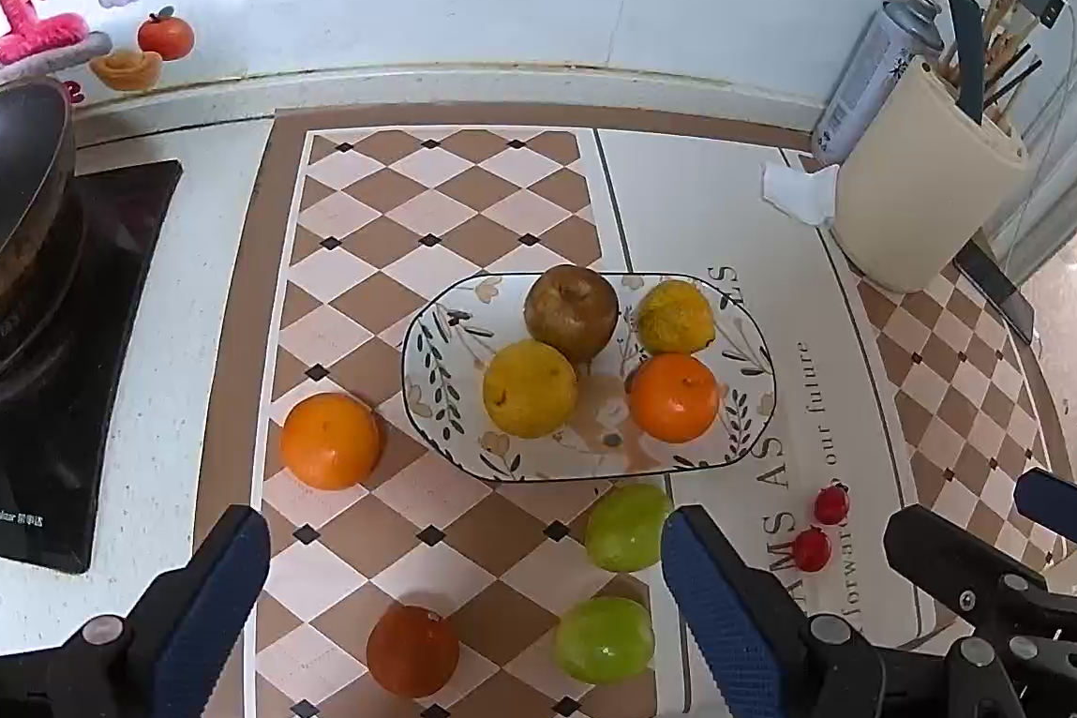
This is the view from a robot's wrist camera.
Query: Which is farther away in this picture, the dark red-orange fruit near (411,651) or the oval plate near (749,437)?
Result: oval plate
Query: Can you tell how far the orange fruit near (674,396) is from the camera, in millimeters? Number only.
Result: 358
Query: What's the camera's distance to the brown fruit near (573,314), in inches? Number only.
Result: 14.7
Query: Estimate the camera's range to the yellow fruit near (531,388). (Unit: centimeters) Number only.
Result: 34.7
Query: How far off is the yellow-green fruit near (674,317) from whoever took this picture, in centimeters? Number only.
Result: 38.2
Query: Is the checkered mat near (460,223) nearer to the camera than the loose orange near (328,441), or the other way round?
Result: loose orange
